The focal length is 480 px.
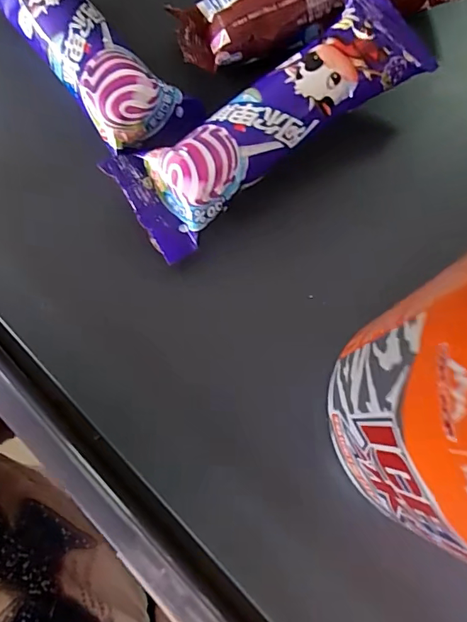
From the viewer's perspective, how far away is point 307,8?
0.166 metres

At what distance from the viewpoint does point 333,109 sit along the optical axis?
154 mm

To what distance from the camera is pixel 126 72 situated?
0.516 ft

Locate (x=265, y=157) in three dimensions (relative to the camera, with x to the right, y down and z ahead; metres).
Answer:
(0.011, -0.051, 0.153)

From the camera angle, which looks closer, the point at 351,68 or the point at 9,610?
the point at 351,68

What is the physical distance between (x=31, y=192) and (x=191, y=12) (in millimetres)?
108

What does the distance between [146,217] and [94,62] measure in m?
0.057

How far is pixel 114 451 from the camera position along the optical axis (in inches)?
6.07

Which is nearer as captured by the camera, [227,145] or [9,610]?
[227,145]

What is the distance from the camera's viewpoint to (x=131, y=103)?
0.515 ft

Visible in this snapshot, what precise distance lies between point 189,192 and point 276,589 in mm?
121

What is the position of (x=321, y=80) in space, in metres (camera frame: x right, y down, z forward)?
(0.028, -0.074, 0.147)

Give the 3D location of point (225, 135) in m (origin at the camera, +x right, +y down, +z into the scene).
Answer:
(-0.002, -0.057, 0.148)

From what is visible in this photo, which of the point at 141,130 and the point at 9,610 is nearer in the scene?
the point at 141,130

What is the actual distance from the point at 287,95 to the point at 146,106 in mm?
49

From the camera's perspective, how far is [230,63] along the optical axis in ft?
0.553

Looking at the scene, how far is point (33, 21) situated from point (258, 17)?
83 millimetres

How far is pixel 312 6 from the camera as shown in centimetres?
16.6

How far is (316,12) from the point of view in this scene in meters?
0.168

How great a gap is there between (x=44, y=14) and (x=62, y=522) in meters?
0.326

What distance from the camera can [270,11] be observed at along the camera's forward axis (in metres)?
0.163
